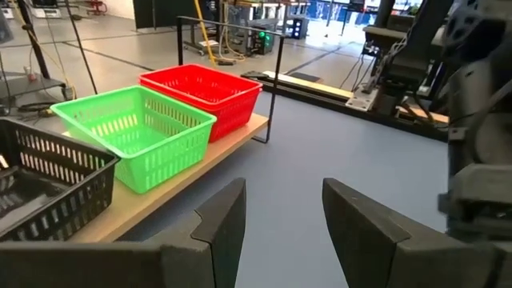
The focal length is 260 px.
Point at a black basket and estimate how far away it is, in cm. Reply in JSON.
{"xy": [56, 170], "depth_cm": 26.3}
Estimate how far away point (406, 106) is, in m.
0.596
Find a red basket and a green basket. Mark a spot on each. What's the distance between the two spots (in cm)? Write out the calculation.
Red basket: pixel (194, 89), depth ≈ 44.7 cm
Green basket: pixel (130, 120), depth ≈ 36.9 cm
Gap in the image plane ≈ 9.6 cm
Depth gap = 44.7 − 36.9 = 7.8 cm
Distance = √(gap in the image plane² + depth gap²) = √(9.6² + 7.8²) = 12.4 cm
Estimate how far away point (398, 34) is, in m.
0.959
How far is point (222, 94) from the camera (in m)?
0.428
